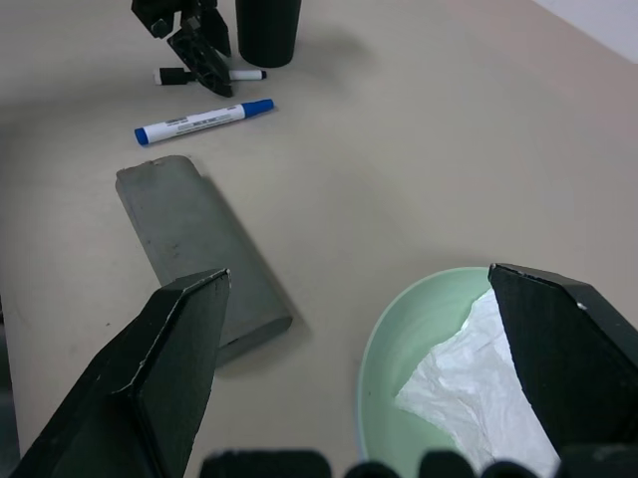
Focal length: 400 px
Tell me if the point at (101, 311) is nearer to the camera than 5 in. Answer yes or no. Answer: no
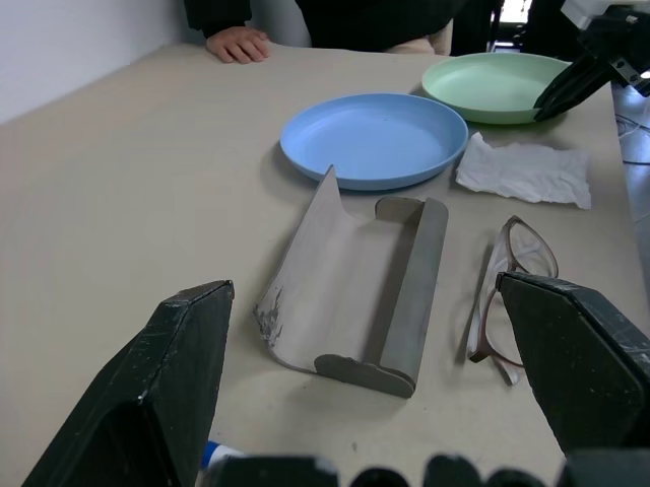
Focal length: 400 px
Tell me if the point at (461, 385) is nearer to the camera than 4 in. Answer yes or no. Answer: no
